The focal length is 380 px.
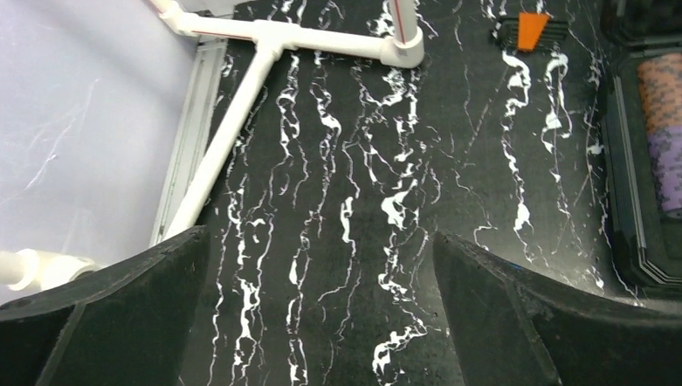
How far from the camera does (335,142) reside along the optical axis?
0.46 meters

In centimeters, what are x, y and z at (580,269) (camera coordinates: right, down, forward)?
(21.7, 6.9, 34.9)

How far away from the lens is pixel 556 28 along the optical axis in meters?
0.43

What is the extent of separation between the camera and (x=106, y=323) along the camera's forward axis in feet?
0.26

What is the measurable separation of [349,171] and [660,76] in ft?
0.96

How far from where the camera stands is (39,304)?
2.84 inches

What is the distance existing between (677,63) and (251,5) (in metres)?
0.53

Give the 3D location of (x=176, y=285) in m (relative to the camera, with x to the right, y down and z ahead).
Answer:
(-0.052, 0.029, 0.117)

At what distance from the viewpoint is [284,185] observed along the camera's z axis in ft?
1.50

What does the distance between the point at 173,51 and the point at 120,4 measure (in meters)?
0.10

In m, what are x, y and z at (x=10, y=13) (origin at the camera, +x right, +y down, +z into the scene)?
(-0.330, -0.179, 0.358)

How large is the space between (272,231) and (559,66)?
0.37 metres

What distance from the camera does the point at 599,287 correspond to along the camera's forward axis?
0.34 metres

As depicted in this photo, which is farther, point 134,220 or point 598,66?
point 134,220

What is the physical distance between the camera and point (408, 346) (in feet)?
1.19

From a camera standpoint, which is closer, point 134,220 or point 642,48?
point 642,48

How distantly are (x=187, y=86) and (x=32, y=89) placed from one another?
0.818 ft

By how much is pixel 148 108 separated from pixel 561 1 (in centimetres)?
55.2

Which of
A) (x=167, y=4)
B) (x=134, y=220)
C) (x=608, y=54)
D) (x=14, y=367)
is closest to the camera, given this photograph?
(x=14, y=367)

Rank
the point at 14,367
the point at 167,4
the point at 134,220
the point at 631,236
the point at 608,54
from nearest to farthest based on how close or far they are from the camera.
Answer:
the point at 14,367, the point at 631,236, the point at 608,54, the point at 134,220, the point at 167,4

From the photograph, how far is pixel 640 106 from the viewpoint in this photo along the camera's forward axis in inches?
13.14

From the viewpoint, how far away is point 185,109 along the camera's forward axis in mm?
584
